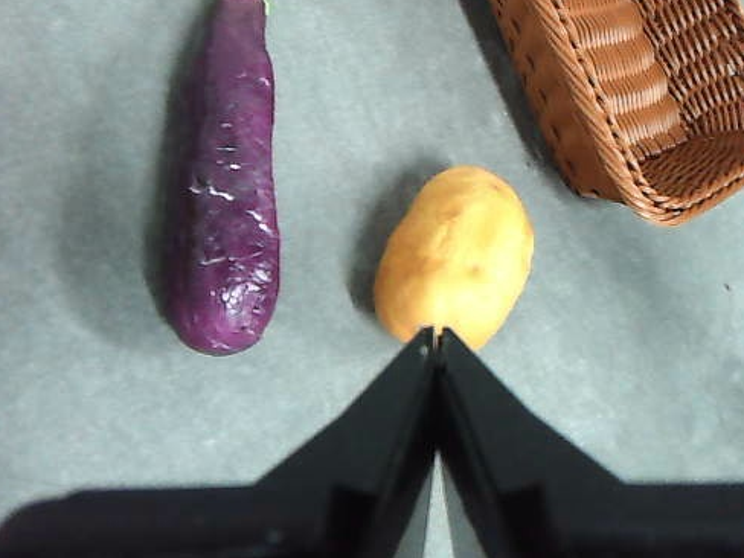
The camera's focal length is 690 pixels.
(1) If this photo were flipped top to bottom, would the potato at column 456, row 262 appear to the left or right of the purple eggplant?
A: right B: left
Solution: A: right
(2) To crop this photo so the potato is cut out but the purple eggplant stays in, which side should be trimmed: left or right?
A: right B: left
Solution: A: right
